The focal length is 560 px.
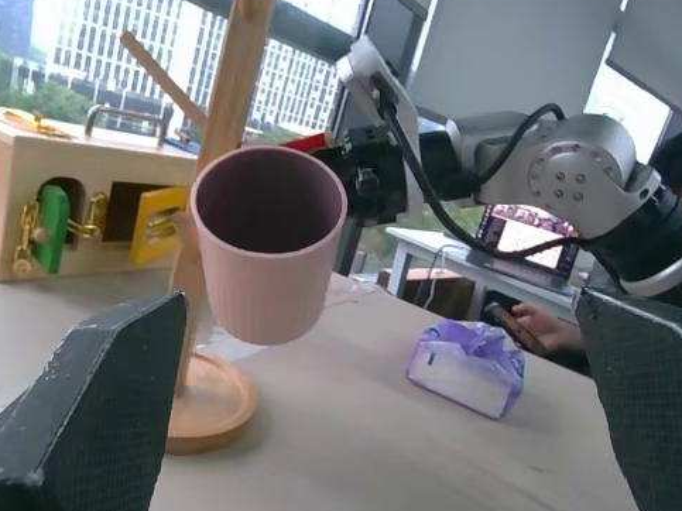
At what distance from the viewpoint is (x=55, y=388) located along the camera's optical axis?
6.3 centimetres

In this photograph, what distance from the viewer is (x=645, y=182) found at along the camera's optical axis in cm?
35.5

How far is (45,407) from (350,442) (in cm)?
35.8

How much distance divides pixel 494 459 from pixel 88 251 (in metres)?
0.41

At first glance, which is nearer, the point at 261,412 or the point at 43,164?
the point at 261,412

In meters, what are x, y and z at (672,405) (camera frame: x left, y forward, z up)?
(-0.044, 0.072, -0.020)

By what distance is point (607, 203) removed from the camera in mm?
360

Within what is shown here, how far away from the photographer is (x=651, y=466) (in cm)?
7.7

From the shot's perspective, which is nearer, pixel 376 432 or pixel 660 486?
pixel 660 486

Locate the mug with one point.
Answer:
[268,251]

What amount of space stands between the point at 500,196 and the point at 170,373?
0.33m

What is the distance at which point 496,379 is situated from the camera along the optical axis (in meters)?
0.50

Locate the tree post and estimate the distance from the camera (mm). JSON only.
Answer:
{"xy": [233, 91], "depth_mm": 313}

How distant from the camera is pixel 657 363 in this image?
77 millimetres

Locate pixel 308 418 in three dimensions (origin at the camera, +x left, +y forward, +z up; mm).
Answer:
(24, 413, -123)

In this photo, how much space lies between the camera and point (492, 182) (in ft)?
1.26

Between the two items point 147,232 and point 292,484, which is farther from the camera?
point 147,232

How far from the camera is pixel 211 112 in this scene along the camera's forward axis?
0.32 m
